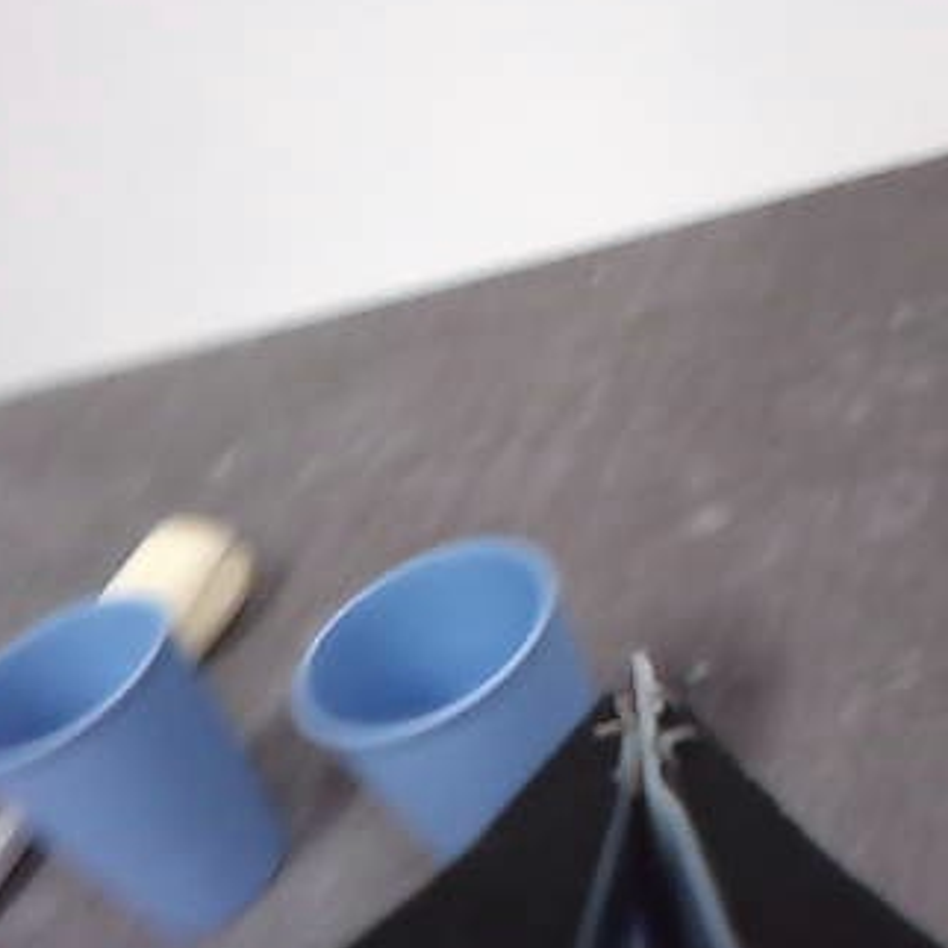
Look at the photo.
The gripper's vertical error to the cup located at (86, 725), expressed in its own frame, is 0.152 metres down.
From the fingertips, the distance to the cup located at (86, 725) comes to 0.336 metres.
